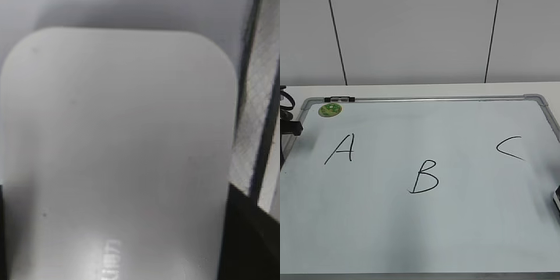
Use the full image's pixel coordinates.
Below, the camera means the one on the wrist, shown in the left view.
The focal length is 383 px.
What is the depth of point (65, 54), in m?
0.095
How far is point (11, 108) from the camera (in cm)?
9.8
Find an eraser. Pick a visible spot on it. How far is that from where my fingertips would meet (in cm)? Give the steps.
Where the fingertips would meet: at (111, 208), depth ≈ 12.1 cm
Eraser: at (114, 127), depth ≈ 9.8 cm
Forward = object depth − fingertip depth = 9.8 − 12.1 = -2.3 cm
Right of the fingertips ≈ 0.1 cm
Down from the fingertips ≈ -2.6 cm
Distance = √(forward² + right² + down²) = √((-2.3)² + 0.1² + (-2.6)²) = 3.5 cm
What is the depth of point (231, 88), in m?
0.096
